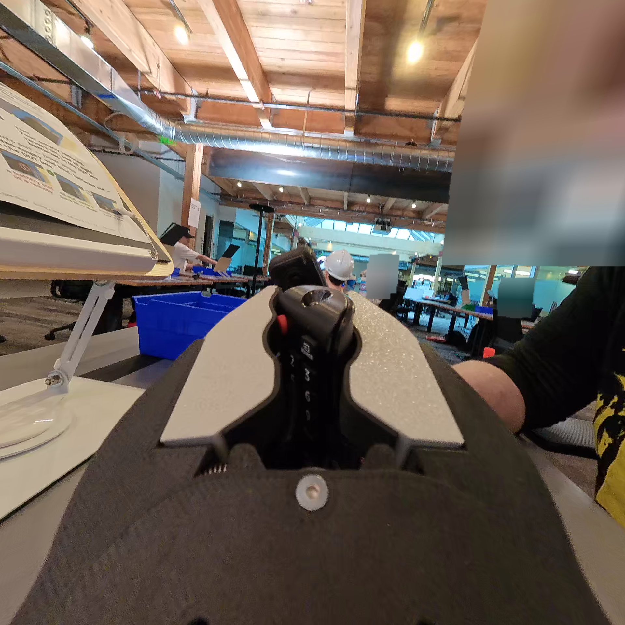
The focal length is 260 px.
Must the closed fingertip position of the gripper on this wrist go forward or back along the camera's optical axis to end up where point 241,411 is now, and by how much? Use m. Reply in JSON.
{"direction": "back", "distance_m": 0.075}

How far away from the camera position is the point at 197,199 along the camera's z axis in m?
4.42

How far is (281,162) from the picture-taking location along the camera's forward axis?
434.0cm

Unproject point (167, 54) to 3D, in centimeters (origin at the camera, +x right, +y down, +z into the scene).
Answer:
(-186.1, -330.8, 335.8)

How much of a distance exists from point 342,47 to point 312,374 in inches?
161.04

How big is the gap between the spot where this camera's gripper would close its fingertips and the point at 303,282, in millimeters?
97

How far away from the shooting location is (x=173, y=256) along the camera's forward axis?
290.4 cm

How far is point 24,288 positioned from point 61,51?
343.1 centimetres

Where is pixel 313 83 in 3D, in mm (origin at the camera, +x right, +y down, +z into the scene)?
(11, -3064, 3503)

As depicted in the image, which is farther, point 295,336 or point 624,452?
point 624,452

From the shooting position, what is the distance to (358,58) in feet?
8.40

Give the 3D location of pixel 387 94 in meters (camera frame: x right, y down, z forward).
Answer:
(0.994, -2.895, 3.489)

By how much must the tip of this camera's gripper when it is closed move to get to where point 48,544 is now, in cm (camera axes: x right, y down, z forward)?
(-16.0, 15.0, 1.5)

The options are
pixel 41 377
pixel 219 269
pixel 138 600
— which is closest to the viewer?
pixel 138 600

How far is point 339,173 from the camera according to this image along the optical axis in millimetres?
4248

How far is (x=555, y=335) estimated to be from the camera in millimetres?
352

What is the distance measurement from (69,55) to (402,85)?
356.7 centimetres

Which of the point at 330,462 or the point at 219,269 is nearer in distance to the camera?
the point at 330,462

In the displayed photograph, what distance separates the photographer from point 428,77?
122.74 inches

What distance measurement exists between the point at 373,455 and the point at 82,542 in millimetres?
56

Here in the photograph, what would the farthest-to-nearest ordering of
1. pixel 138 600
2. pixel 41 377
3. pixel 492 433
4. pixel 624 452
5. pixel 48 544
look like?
pixel 41 377 → pixel 624 452 → pixel 48 544 → pixel 492 433 → pixel 138 600

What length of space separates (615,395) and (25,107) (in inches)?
28.69

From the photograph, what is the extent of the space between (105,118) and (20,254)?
19.677ft

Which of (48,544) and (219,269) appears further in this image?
(219,269)

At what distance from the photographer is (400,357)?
0.09m

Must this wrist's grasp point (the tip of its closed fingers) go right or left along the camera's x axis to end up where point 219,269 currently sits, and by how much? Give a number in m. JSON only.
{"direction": "left", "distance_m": 1.314}

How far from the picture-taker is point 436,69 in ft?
9.79
